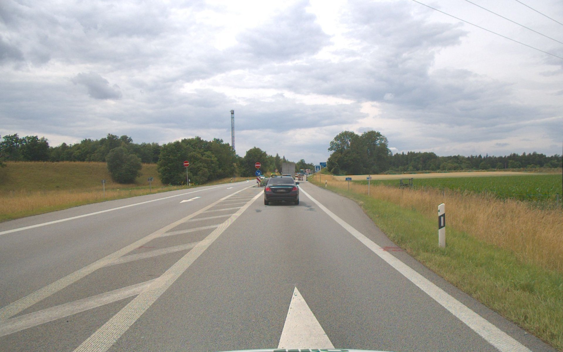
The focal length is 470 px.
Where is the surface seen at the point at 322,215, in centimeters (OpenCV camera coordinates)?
(141, 156, 1822)

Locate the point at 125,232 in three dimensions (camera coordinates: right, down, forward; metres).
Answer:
(-4.25, 1.49, 12.55)

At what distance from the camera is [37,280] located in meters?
6.82

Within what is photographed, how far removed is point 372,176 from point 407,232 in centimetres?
1940

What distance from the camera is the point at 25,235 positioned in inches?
457

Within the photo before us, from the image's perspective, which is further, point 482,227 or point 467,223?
point 467,223

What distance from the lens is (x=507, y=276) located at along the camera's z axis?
6366 millimetres

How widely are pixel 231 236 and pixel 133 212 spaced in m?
8.69

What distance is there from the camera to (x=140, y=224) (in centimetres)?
1453

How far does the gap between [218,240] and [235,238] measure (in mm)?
514

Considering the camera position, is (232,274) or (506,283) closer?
(506,283)

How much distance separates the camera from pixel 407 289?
6.40 meters

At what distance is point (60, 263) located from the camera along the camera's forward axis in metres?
8.00

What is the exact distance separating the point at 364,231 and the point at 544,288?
23.9 ft

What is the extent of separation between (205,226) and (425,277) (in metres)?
8.20

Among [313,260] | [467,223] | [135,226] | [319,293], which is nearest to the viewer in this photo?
[319,293]

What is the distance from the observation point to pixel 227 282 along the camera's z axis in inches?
267

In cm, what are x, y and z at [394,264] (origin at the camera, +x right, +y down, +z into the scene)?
(186, 150, 812)

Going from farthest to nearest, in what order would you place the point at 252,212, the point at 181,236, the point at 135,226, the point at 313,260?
the point at 252,212
the point at 135,226
the point at 181,236
the point at 313,260

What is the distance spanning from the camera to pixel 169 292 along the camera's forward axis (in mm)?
6086

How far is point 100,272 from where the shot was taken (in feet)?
24.0

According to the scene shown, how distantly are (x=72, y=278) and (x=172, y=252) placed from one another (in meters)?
2.58

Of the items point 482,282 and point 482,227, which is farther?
point 482,227
